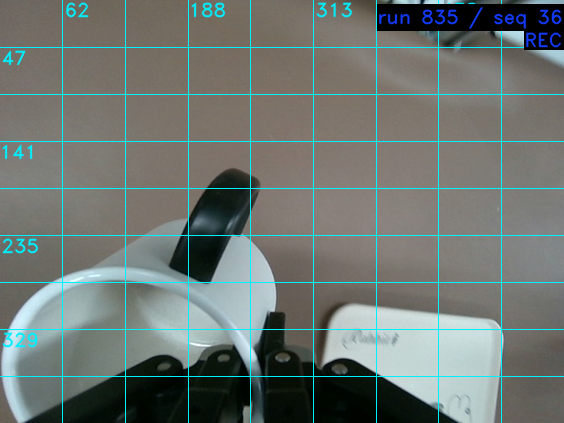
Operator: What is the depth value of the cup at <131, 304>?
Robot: The depth is 7.3 inches.
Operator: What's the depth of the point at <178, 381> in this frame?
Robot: It's roughly 4.3 inches from the lens.
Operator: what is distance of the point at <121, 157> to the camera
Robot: About 14.9 inches.
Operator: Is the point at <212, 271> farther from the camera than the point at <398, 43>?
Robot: no
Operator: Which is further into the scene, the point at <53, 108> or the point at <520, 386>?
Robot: The point at <520, 386> is further away.
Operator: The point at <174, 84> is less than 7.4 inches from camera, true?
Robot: no
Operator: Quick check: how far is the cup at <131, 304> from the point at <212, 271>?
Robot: 3.7 inches
